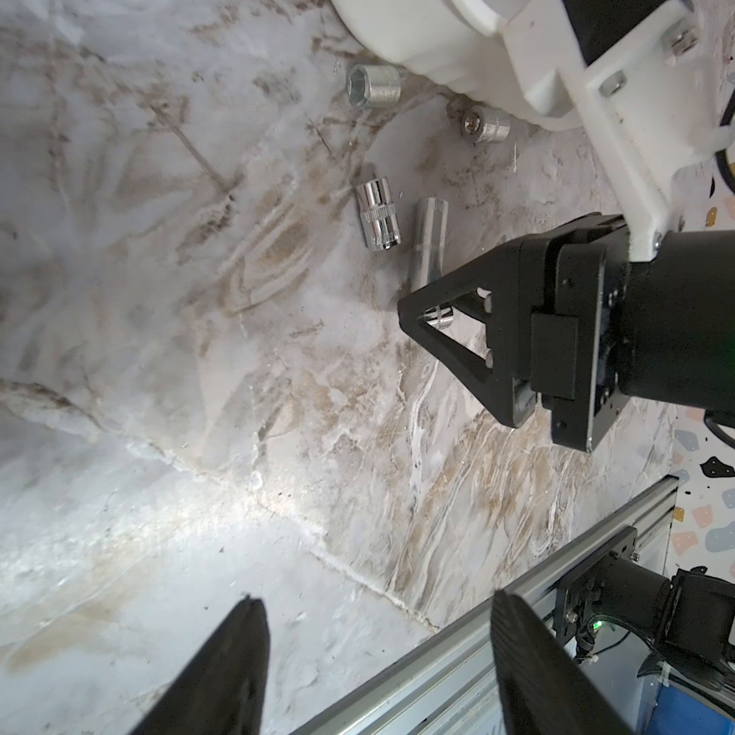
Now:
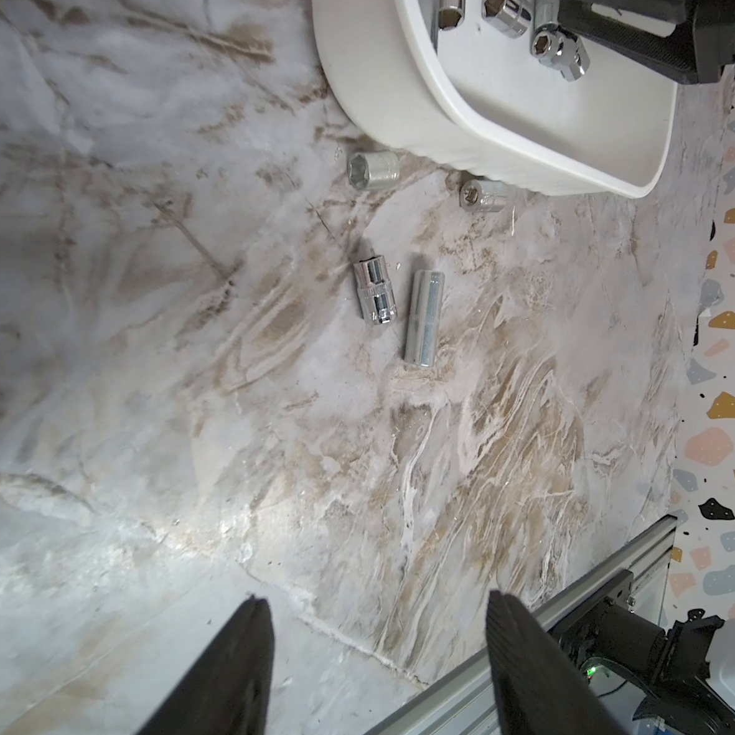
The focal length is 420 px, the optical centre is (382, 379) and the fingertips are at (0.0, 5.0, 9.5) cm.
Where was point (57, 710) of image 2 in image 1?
[72, 629]
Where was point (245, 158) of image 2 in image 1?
[242, 64]
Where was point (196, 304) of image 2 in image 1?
[197, 217]
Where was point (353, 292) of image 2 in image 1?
[356, 217]
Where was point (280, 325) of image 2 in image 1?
[283, 247]
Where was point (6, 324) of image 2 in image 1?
[2, 222]
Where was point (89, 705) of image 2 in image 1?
[104, 627]
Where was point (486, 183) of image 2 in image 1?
[487, 110]
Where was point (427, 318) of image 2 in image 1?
[431, 248]
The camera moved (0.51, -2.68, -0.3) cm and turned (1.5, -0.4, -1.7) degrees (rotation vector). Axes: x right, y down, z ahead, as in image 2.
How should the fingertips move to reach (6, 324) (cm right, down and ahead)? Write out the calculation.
Same point in image 1: (2, 222)
Lens distortion: small
With the camera's turn undone = (2, 222) rotated by (-1.5, 0.4, 1.7) degrees = (15, 224)
Shift in y = 224 - 324 = -100 px
Pixels from centre = 224 - 379 = -155 px
Depth = (focal length · move down - pixels from centre · move ahead) / shift = (420 · (-2.68) - (-155) · (-0.3)) / (-100) = (-1125.6 - 46.5) / (-100) = -1172.1 / (-100) = 11.7 cm
Right of the camera = (x - centre x) · depth / focal length = (6 - 382) · 11.7 / 420 = -10.5 cm
Down from the camera = (y - centre y) · depth / focal length = (324 - 379) · 11.7 / 420 = -1.5 cm
From the fingertips = (right, down, depth) - fingertips = (-10.5, -1.5, 11.7) - (0.0, 5.0, 9.5) = (-10.5, -6.5, 2.2) cm
Between the fingers? no
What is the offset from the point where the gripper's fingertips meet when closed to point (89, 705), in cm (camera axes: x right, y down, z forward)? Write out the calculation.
Same point in image 1: (104, 627)
Lens distortion: small
With the camera's turn undone = (104, 627) rotated by (-1.5, 0.4, 1.7) degrees = (96, 632)
Shift in y = 632 - 705 = -73 px
Pixels from centre = 632 - 379 = 253 px
Depth = (focal length · move down - pixels from centre · move ahead) / shift = (420 · (-2.68) - 253 · (-0.3)) / (-73) = (-1125.6 - (-75.9)) / (-73) = -1049.7 / (-73) = 14.4 cm
Right of the camera ≈ -10.1 cm
Down from the camera ≈ 10.5 cm
From the fingertips = (right, down, depth) - fingertips = (-10.1, 10.5, 14.4) - (0.0, 5.0, 9.5) = (-10.1, 5.5, 4.9) cm
Between the fingers? no
